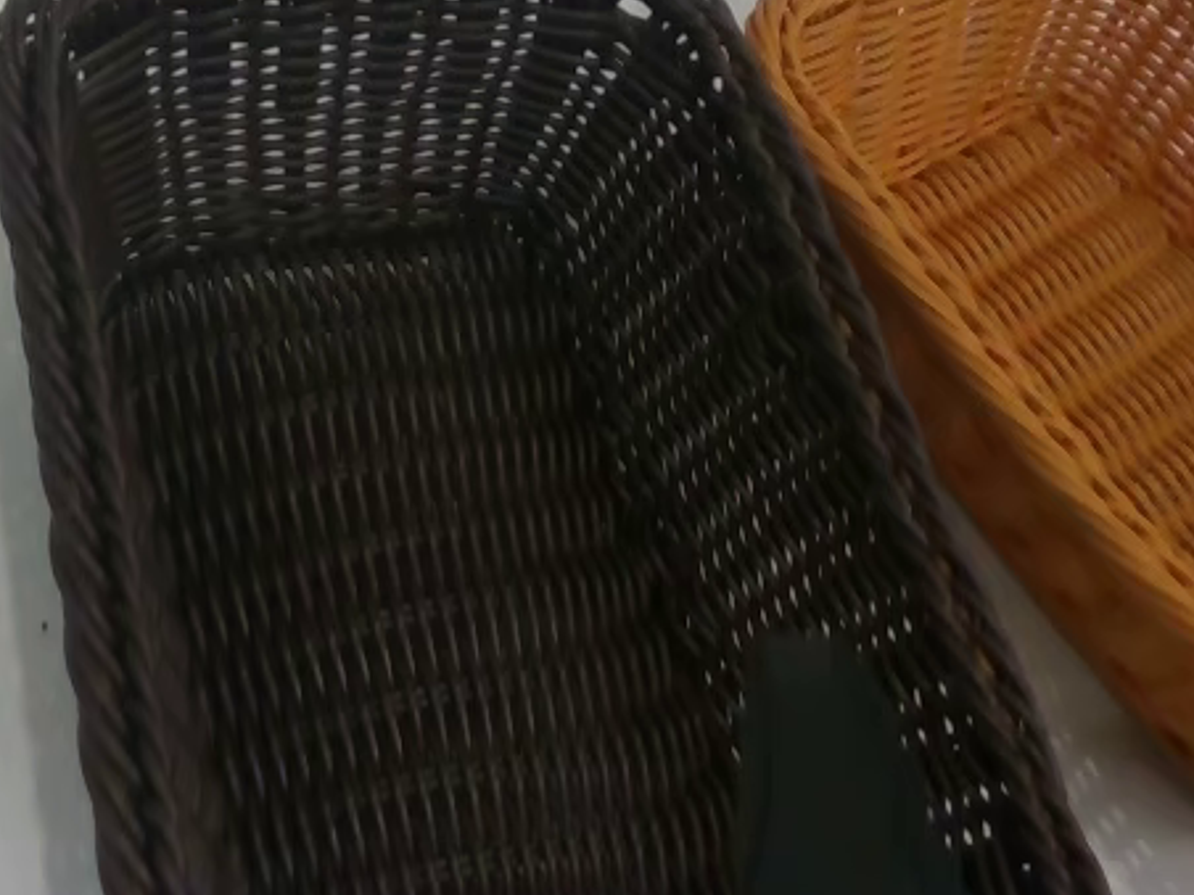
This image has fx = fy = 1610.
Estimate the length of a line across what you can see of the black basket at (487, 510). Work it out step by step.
Actual span ≈ 20.7 cm
Edges: (53, 561), (916, 433)
Apparent span = √((916 − 53)² + (561 − 433)²) = 872 px
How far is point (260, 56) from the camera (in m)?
0.441
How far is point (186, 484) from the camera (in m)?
0.444
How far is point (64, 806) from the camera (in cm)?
40.4
